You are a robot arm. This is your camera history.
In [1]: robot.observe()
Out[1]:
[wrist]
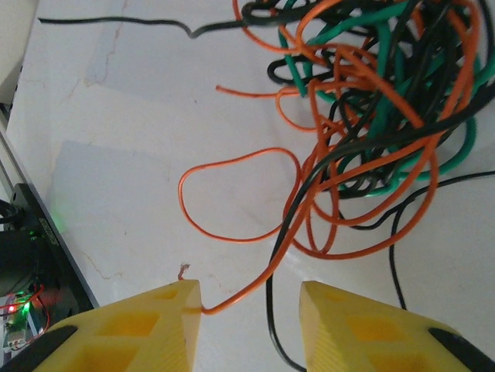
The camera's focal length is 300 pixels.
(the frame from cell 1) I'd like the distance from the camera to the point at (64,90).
~0.310 m
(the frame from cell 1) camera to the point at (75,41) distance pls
~0.300 m
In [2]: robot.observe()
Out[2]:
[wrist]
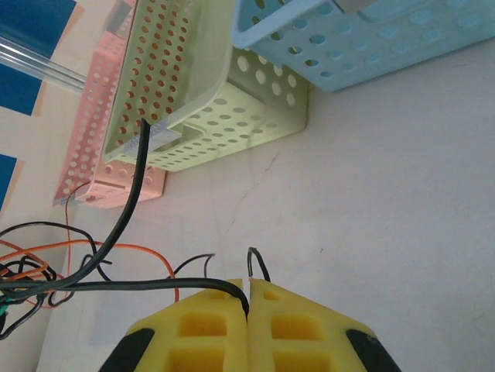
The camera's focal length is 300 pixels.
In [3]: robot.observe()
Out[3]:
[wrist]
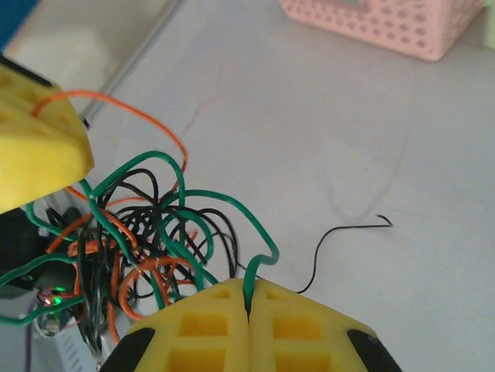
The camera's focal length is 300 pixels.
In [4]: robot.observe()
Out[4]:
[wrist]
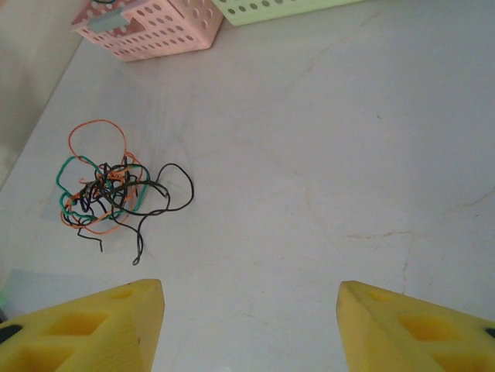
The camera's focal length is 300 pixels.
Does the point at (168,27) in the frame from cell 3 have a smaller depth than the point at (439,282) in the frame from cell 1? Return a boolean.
false
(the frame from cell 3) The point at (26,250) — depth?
~0.315 m
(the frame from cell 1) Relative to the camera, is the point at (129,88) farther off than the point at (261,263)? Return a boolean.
true
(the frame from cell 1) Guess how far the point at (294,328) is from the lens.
~0.143 m
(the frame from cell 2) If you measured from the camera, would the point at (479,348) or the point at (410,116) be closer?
the point at (479,348)
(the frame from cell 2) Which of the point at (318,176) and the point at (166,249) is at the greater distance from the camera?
the point at (166,249)
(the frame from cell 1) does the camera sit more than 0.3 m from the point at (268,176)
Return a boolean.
false
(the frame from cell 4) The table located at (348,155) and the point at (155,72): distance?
~0.297 m
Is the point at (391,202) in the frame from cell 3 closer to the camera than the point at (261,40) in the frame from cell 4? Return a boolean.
true
